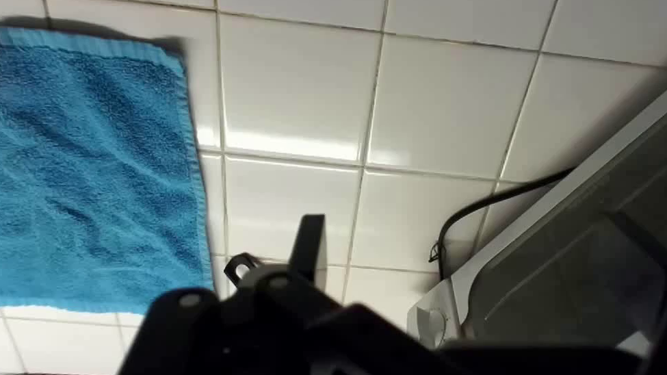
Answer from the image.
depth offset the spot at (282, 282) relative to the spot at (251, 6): -9 in
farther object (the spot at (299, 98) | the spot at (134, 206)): the spot at (134, 206)
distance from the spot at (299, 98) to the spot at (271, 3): 3 in
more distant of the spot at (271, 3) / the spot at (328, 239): the spot at (328, 239)
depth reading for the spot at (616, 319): 12 in
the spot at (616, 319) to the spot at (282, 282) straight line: 10 in
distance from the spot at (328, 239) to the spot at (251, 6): 8 in
